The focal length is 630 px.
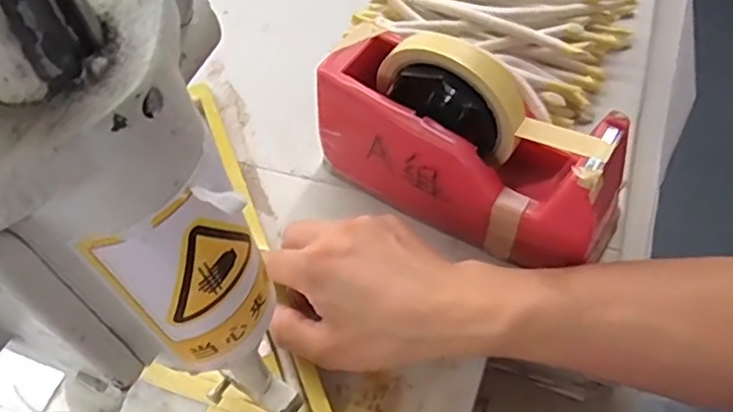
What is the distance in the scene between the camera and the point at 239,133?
50.7 cm

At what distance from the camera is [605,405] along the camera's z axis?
414 millimetres

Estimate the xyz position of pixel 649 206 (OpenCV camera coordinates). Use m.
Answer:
(0.236, 0.000, 0.526)

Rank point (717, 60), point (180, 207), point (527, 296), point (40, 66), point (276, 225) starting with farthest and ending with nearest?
point (717, 60) → point (276, 225) → point (527, 296) → point (180, 207) → point (40, 66)

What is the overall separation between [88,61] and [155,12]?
24 mm

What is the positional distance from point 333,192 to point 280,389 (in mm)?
175

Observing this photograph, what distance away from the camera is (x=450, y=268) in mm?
363

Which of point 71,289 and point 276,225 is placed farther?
point 276,225

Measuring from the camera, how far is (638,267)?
0.367m

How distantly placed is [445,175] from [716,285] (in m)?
0.164

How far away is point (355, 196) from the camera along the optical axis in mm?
464

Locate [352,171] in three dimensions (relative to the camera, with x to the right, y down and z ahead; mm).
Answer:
(-10, -25, 455)

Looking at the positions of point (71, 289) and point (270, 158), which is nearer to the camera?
point (71, 289)

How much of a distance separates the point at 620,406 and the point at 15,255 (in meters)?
0.377

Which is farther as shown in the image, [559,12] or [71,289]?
[559,12]

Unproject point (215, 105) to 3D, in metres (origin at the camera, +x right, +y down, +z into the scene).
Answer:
(-0.125, -0.083, 0.521)

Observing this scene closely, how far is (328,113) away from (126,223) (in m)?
0.265

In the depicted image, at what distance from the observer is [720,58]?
1.660 meters

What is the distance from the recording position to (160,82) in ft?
0.511

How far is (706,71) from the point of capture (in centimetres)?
166.9

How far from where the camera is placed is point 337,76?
40.3cm

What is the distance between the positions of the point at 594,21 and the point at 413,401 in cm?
32.4

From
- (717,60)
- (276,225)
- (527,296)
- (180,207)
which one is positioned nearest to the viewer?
(180,207)
